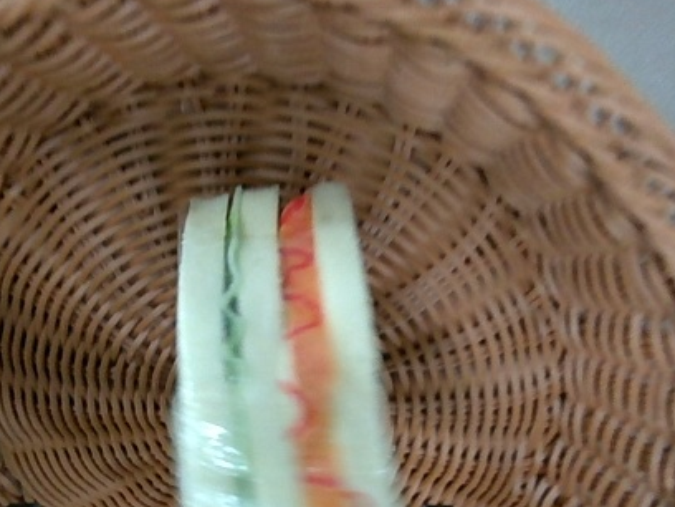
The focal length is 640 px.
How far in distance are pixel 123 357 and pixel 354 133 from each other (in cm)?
11.5

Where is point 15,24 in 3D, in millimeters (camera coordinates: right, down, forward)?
(-77, -55, 152)

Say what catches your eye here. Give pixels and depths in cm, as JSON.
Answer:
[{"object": "sandwich", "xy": [277, 398], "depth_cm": 15.9}]

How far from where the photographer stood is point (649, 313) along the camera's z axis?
7.18 inches

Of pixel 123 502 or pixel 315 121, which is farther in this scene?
pixel 123 502

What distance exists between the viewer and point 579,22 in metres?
0.197

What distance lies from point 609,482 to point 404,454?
2.72 inches

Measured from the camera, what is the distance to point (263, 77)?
19.3 centimetres

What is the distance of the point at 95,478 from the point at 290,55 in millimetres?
179

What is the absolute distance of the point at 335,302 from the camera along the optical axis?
167mm

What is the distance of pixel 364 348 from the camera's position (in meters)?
0.166

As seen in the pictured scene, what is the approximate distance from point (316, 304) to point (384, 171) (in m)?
0.058

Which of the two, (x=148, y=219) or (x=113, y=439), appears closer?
(x=148, y=219)

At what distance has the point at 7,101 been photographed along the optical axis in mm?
176

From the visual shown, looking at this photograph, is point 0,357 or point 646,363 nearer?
point 646,363

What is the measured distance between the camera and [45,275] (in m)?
0.216

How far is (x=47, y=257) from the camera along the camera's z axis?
21.3cm

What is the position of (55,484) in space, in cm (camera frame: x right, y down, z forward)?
(-11.4, 9.3, 24.4)
